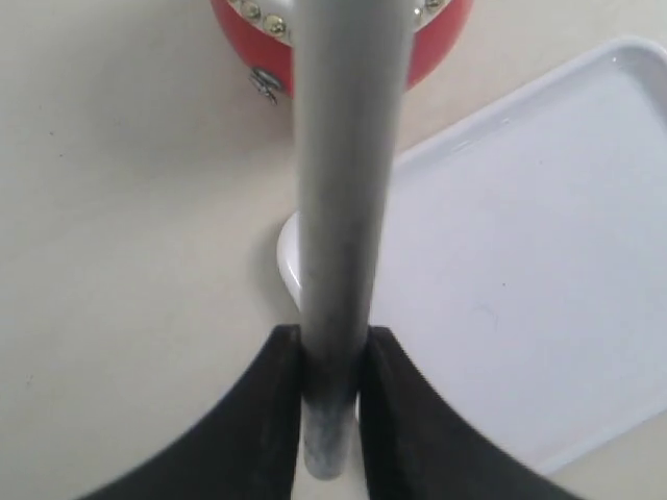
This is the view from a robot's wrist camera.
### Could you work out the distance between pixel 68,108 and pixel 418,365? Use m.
I'd say 0.271 metres.

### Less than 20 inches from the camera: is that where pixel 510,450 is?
Yes.

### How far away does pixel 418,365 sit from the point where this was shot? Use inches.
Approximately 11.9 inches.

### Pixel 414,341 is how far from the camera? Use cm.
Somewhere near 30.3 centimetres.

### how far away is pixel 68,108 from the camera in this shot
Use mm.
Roughly 331 millimetres.

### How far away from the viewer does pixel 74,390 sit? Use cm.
31.2 centimetres or so.

